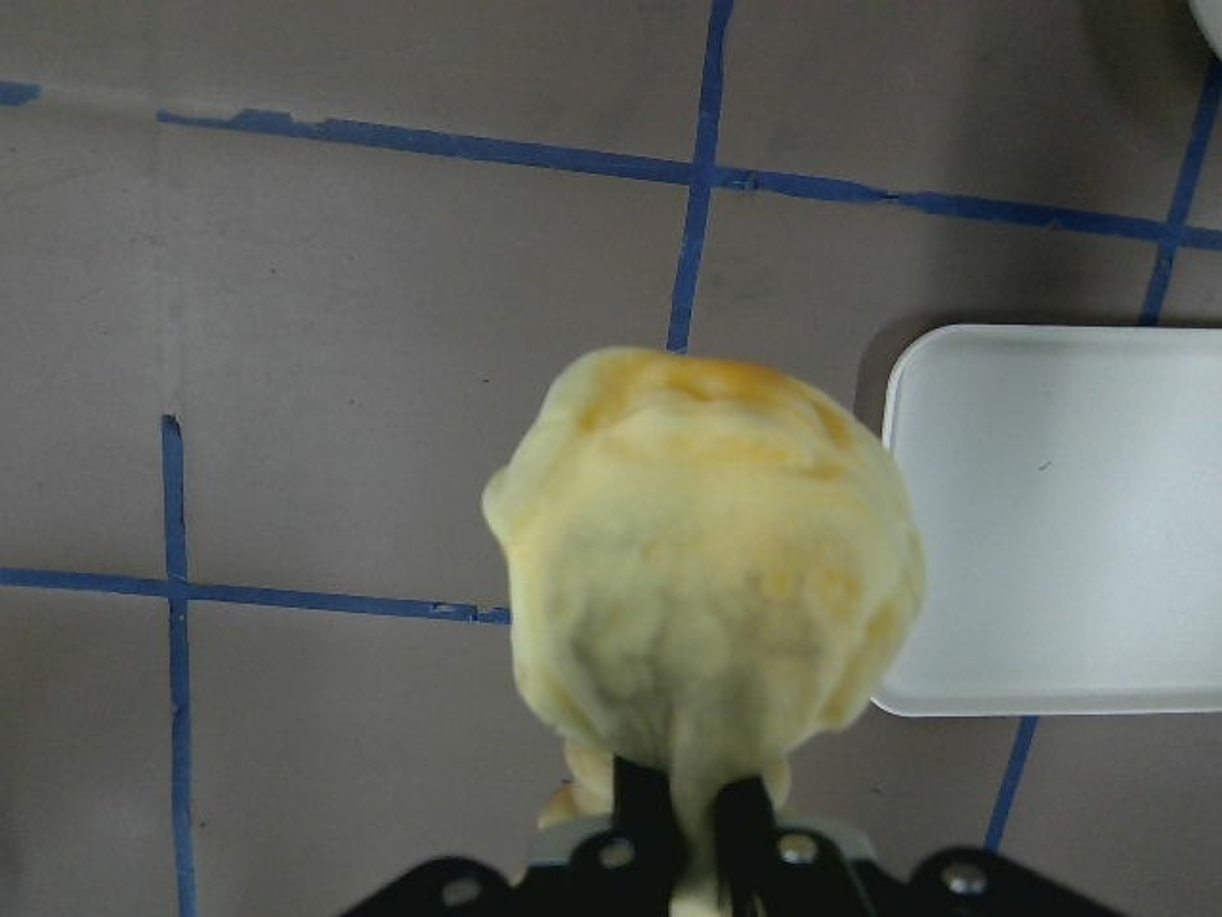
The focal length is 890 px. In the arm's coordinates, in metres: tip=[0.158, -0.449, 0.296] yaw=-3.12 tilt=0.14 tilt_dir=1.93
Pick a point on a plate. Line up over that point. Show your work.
Plate: at (1058, 449)
Where the gripper would land: (680, 778)
Gap right in the picture ~ 0.233 m
Gap up in the picture ~ -0.017 m (measured in the arm's xy plane; from this camera angle, the point appears above the landing spot)
Picture right, in the arm's axes = (cos(yaw), sin(yaw)) = (cos(-3.12), sin(-3.12)) = (-1.000, -0.022)
Picture up, in the arm's axes = (-sin(yaw), cos(yaw)) = (0.022, -1.000)
Move = gap right * picture right + gap up * picture up = 0.233 * (-1.000, -0.022) + (-0.017) * (0.022, -1.000) = (-0.233, 0.012) m
New position = tip + move = (0.158, -0.449) + (-0.233, 0.012) = (-0.075, -0.437) m
Distance to move = sqrt((-0.233)**2 + 0.012**2) = 0.233 m
Lined up before moving (within 0.02 m)? 0.233 >= 0.02, so no
